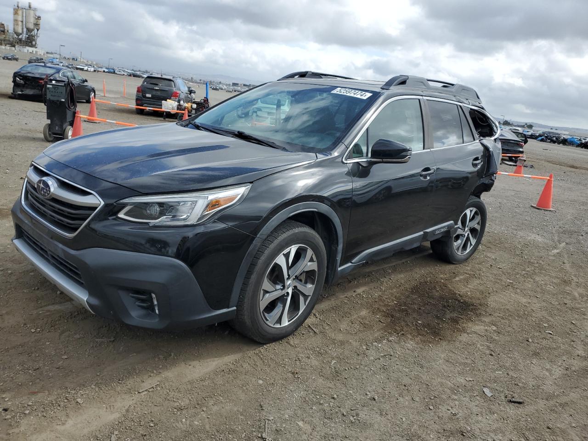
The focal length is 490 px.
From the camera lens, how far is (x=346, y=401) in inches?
118

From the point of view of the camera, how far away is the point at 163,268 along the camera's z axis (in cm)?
274

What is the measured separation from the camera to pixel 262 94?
183 inches

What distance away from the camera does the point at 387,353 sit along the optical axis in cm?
359

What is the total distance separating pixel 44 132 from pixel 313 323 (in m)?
9.04

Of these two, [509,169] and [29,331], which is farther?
[509,169]

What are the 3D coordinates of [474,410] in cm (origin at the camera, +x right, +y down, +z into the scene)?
(113, 119, 306)

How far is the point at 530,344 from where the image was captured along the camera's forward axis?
4.02 metres

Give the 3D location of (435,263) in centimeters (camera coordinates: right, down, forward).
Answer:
(166, 50, 572)

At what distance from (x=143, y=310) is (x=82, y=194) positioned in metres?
0.77

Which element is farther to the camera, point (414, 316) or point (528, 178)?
point (528, 178)

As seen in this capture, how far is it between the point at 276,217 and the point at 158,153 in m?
0.90

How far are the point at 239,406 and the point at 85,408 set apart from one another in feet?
2.75

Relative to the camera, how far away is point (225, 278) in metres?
2.97

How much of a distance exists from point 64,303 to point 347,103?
273cm

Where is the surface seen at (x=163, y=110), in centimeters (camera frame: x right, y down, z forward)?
(-499, -422, 1870)

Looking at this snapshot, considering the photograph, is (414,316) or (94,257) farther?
(414,316)

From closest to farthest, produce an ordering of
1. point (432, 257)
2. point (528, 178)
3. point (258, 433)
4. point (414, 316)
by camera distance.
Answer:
point (258, 433) < point (414, 316) < point (432, 257) < point (528, 178)

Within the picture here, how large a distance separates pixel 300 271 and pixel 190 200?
1007 millimetres

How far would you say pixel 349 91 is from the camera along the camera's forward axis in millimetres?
4242

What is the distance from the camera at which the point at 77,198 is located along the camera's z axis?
9.39 ft

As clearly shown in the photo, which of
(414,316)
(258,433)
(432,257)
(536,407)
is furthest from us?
(432,257)

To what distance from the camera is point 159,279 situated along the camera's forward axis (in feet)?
9.00
